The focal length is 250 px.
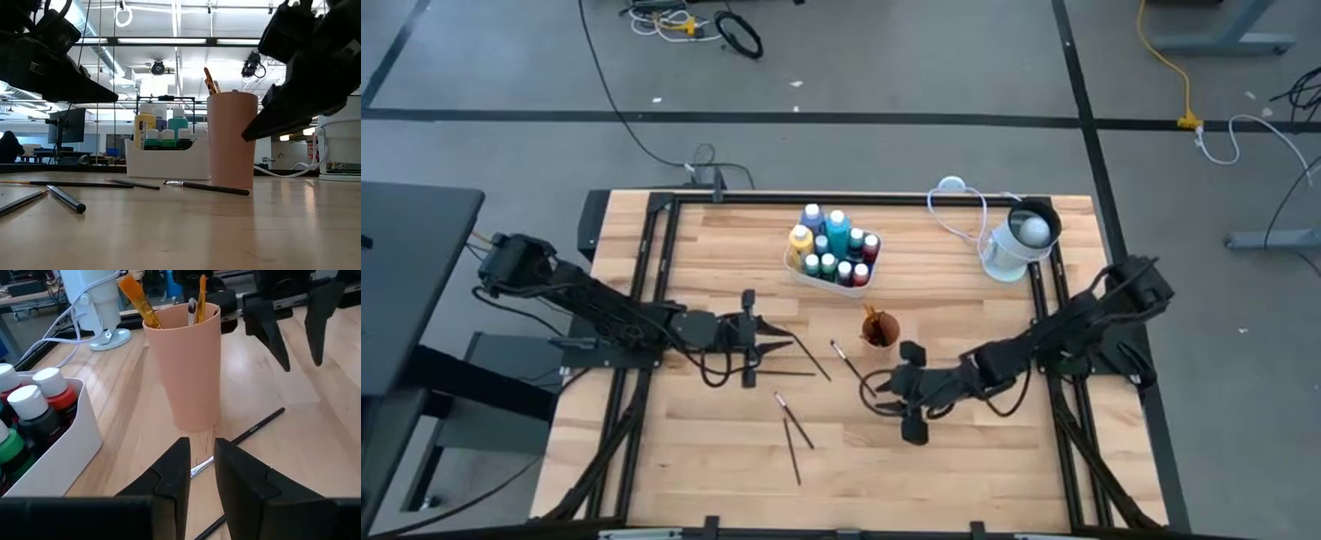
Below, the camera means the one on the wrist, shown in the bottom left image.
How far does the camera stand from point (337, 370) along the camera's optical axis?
34.9 cm

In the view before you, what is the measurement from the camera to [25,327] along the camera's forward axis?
3894 millimetres

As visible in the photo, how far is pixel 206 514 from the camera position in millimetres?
211

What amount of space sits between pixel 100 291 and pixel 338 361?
17.25 inches

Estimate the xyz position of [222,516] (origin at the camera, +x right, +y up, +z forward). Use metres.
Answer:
(0.035, -0.094, 0.206)

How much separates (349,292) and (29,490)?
0.373 m

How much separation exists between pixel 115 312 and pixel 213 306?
13.94 inches

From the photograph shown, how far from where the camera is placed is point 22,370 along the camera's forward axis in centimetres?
51.2

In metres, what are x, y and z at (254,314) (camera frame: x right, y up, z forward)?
(0.079, 0.098, 0.268)

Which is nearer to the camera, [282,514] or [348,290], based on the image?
[282,514]

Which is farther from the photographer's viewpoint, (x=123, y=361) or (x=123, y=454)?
(x=123, y=361)

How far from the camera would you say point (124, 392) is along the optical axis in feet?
1.282

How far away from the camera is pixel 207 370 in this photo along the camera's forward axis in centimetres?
24.7

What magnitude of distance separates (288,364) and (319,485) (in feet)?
0.416

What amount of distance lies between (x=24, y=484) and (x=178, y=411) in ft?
0.524

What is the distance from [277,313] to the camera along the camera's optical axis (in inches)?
11.55

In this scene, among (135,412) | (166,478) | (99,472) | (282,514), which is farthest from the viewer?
(135,412)

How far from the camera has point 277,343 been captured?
0.264 meters

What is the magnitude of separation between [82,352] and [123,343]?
96 millimetres

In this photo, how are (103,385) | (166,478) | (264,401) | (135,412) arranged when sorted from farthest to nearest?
(103,385) → (135,412) → (264,401) → (166,478)

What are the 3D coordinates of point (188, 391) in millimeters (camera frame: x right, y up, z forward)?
(8, 14, 255)

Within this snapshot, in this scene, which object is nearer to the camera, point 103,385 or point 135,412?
point 135,412

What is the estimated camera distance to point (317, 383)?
13.08 inches
